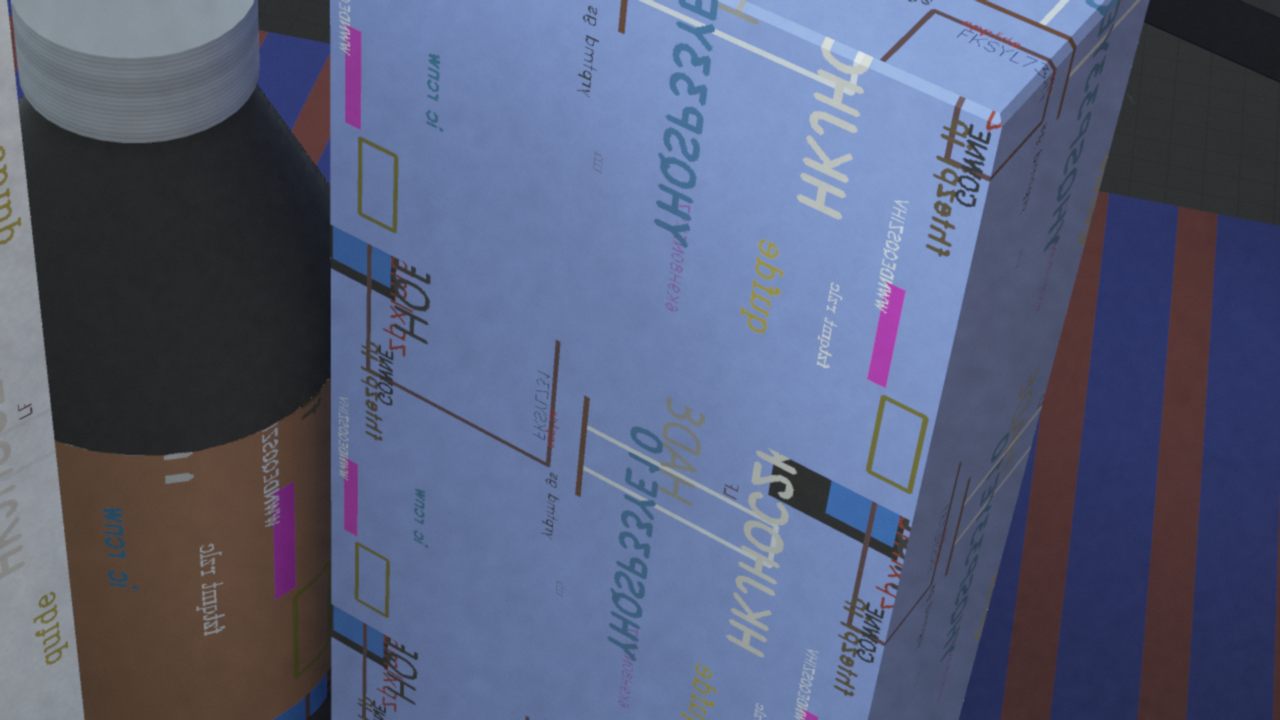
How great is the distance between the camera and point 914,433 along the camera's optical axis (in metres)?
0.28

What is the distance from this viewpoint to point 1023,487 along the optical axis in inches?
18.18

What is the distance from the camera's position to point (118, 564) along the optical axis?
351 mm

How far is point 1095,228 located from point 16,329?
299 millimetres

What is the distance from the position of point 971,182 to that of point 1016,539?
0.21m

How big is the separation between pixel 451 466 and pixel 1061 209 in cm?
9.0

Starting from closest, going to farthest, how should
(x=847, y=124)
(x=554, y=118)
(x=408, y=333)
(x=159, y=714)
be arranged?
(x=847, y=124) → (x=554, y=118) → (x=408, y=333) → (x=159, y=714)

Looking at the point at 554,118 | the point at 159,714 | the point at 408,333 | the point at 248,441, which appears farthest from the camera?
the point at 159,714

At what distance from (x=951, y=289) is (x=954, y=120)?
21mm

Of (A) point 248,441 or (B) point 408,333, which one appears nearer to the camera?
(B) point 408,333

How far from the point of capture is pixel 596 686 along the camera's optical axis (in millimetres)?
340

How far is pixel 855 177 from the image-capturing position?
0.866ft

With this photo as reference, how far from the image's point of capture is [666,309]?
291 millimetres

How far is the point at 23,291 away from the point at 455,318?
0.07 metres

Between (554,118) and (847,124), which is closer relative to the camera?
(847,124)

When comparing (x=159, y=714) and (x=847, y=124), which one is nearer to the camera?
(x=847, y=124)

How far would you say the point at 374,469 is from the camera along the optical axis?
34.1 cm

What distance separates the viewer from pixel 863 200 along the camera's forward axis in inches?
10.43

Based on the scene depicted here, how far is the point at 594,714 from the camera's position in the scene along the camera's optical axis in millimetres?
344

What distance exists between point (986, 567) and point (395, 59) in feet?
0.34

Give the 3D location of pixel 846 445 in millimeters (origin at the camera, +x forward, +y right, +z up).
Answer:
(287, 23, -10)

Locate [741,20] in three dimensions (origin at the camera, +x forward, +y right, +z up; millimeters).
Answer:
(260, 10, 34)

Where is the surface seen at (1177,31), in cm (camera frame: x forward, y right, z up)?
(40.3, 8.4, 5.1)
